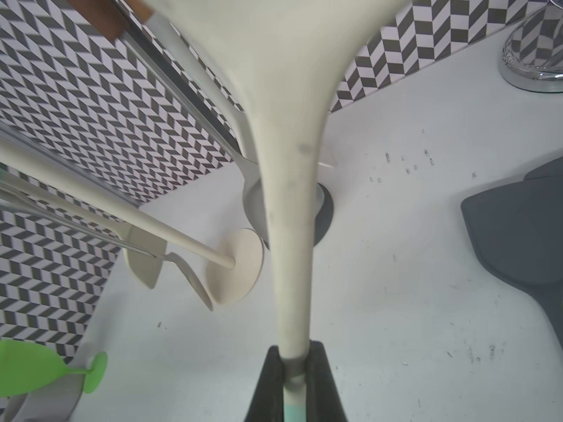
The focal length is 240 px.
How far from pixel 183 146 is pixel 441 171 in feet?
1.778

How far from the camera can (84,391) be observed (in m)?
0.462

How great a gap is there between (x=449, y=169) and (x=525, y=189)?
0.083 meters

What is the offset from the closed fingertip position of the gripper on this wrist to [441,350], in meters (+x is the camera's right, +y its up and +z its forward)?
(0.152, -0.072, 0.137)

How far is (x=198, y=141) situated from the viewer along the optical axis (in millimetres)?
578

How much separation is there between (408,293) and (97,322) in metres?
0.665

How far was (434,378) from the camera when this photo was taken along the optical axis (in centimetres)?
22.2

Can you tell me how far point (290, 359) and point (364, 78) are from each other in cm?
47.9

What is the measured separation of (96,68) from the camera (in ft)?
1.472

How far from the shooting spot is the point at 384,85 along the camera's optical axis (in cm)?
45.2

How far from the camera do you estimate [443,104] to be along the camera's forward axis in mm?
362

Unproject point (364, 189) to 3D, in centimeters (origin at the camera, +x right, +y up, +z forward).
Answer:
(12.4, 3.0, 35.8)

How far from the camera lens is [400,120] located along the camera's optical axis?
0.388 m

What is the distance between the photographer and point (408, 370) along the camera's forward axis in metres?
0.234

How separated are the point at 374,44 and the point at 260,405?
1.591 feet

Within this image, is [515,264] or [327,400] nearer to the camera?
[327,400]

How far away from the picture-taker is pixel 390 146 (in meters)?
0.372

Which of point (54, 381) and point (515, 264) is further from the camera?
point (54, 381)

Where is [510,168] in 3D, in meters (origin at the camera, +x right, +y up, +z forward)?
(0.259, 0.045, 0.276)

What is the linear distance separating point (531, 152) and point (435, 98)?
0.149m

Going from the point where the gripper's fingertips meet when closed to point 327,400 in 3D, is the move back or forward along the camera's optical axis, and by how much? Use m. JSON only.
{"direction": "back", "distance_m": 0.030}

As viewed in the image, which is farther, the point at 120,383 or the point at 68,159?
the point at 68,159

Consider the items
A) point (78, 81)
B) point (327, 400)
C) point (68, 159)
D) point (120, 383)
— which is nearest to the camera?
point (327, 400)

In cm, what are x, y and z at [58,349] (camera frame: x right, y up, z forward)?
(-59.0, -33.9, 59.3)

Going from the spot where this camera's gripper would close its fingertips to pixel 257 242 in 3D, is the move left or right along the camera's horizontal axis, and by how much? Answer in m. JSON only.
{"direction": "left", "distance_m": 0.043}

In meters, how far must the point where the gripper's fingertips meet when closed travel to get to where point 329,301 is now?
0.225

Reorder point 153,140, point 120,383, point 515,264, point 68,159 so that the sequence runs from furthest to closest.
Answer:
1. point 68,159
2. point 153,140
3. point 120,383
4. point 515,264
